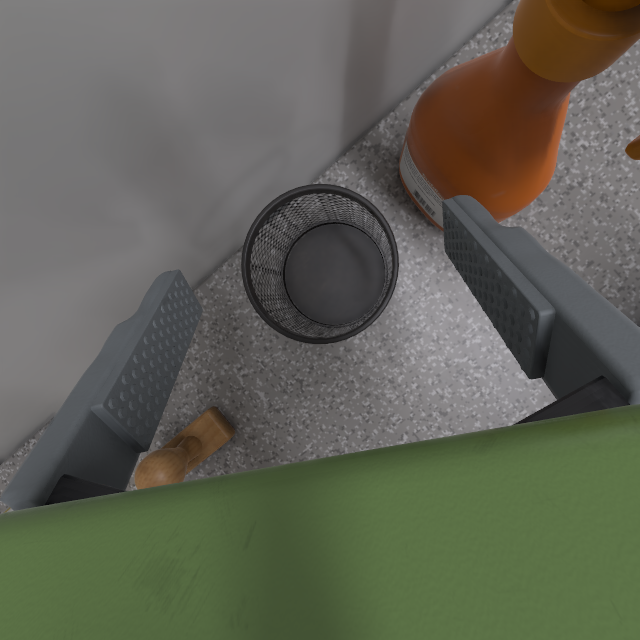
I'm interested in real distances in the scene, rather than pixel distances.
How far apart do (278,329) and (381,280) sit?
0.12 metres

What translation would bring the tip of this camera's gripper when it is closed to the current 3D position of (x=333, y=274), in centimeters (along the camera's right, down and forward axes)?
(1.4, -1.1, 13.3)

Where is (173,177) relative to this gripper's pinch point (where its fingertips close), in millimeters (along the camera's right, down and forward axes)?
(-63, -40, 17)

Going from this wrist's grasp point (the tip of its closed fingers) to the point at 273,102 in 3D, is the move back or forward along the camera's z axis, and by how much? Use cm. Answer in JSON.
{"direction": "forward", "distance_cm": 2.2}

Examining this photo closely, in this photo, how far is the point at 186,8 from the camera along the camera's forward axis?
0.10 meters

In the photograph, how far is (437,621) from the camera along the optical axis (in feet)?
0.11

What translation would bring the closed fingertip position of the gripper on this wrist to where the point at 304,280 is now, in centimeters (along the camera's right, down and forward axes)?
(-0.9, -0.7, 13.6)

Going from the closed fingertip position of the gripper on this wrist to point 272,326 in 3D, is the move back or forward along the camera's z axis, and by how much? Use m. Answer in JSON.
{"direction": "forward", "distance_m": 0.044}

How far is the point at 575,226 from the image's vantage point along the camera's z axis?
10.05 inches

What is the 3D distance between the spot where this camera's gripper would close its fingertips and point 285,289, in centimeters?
13.4

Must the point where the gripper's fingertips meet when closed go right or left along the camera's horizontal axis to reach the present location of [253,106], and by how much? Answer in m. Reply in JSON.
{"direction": "left", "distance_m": 0.026}

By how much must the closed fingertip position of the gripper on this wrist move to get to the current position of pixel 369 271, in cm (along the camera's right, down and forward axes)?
(4.1, -1.3, 12.9)

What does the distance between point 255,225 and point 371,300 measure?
4.74 inches

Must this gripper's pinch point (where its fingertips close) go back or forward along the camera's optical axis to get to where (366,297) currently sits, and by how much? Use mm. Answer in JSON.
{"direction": "forward", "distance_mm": 131}

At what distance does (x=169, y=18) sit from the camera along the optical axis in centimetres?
10.1

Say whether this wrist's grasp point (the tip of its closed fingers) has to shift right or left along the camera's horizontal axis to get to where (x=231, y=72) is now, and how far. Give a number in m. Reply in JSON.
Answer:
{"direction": "left", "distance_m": 0.030}

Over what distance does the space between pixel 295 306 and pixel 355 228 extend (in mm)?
76

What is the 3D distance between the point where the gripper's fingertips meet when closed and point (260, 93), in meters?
0.08

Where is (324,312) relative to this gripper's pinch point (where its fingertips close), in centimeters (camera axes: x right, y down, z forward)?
(0.7, 1.8, 13.6)

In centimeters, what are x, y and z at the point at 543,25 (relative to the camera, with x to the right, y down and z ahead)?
(5.8, -7.6, 9.2)
